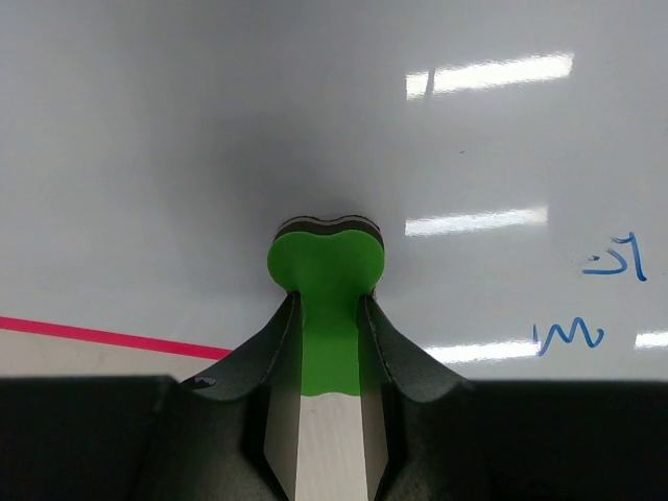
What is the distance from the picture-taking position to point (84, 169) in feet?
0.499

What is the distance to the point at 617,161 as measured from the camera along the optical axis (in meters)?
0.141

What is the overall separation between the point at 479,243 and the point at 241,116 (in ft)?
0.325

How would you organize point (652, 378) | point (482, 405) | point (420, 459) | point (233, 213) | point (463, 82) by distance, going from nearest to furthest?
point (482, 405) < point (420, 459) < point (463, 82) < point (233, 213) < point (652, 378)

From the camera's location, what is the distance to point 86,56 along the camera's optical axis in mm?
136

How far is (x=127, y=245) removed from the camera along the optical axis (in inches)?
6.49

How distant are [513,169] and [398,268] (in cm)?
5.5

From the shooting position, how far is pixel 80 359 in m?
0.193

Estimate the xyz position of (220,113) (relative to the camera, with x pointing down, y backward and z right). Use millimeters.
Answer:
(-50, -141, -40)

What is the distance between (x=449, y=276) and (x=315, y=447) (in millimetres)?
117

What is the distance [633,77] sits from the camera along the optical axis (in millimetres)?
130

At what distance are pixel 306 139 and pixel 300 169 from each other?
11 millimetres

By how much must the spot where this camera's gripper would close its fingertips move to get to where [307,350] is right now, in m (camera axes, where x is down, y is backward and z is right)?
(0.018, -0.004, -0.009)

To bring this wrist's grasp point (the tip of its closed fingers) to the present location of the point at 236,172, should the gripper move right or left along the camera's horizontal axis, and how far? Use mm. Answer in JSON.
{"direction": "left", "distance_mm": 35}

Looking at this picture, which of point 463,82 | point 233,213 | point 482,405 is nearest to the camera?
point 482,405

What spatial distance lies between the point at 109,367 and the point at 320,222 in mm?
129

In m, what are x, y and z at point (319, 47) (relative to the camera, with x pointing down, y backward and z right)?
(-0.067, -0.131, -0.005)

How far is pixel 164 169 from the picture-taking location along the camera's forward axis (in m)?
0.151

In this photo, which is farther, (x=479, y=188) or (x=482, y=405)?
(x=479, y=188)

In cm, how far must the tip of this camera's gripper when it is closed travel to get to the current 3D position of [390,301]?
3.2

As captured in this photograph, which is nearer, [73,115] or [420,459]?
[420,459]

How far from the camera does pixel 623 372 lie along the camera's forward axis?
0.180 meters

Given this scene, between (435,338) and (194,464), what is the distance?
14.3 cm

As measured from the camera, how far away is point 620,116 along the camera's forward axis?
135 millimetres

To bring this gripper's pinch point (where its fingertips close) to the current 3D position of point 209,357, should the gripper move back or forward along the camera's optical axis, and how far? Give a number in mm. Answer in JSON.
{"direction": "forward", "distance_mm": 38}

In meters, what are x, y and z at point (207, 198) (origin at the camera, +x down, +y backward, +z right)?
(-0.022, -0.155, -0.049)

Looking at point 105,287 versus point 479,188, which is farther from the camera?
point 105,287
